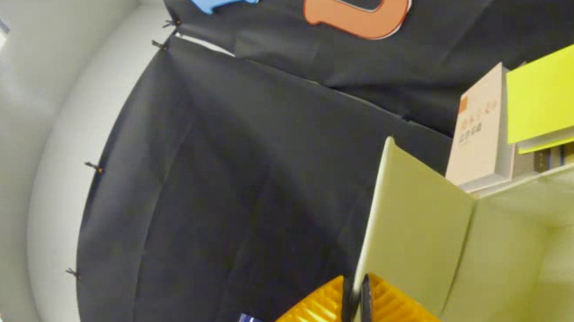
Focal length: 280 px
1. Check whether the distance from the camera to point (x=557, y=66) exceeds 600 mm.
No.
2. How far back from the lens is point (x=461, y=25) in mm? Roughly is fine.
The picture puts point (x=461, y=25) at a depth of 458 mm.
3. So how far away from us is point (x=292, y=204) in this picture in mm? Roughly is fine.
The distance between the lens and point (x=292, y=204) is 949 mm.
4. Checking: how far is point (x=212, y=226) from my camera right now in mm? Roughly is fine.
Point (x=212, y=226) appears at a camera distance of 972 mm.
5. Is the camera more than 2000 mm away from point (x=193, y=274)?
No.
